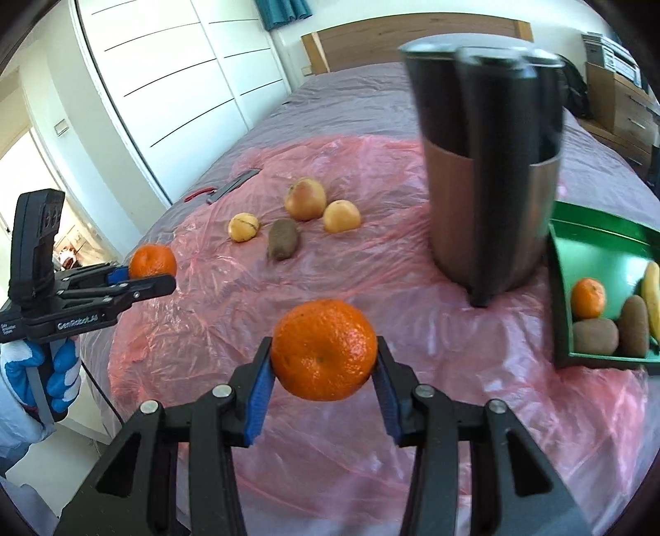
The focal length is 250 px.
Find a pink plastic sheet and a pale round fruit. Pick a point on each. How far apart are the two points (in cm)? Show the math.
Pink plastic sheet: at (326, 460), depth ~ 15.8 cm
Pale round fruit: at (342, 215), depth ~ 32.9 cm
Difference across the image ~ 22.4 cm
Depth difference = 32.9 - 15.8 = 17.1 cm
Distance = sqrt(difference across the image**2 + depth difference**2) = sqrt(22.4**2 + 17.1**2) = 28.2 cm
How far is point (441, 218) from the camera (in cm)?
22.0
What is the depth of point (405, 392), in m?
0.076
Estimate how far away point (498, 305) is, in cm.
19.8
